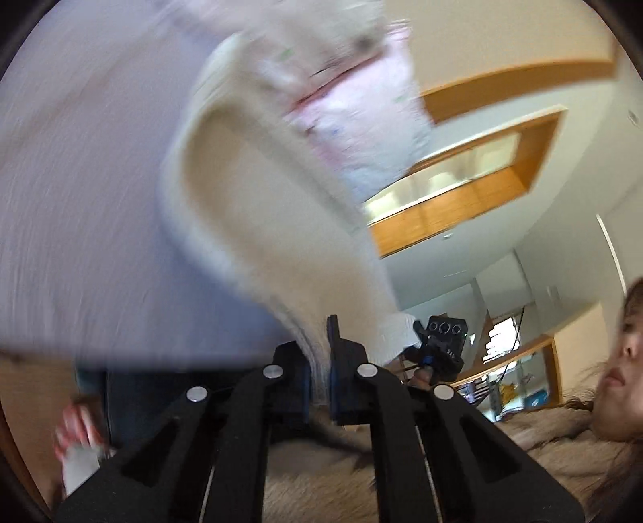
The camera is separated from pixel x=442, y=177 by 1.722 m.
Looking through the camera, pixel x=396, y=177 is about 0.733 m away.
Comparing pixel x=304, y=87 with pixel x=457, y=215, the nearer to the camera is pixel x=304, y=87.
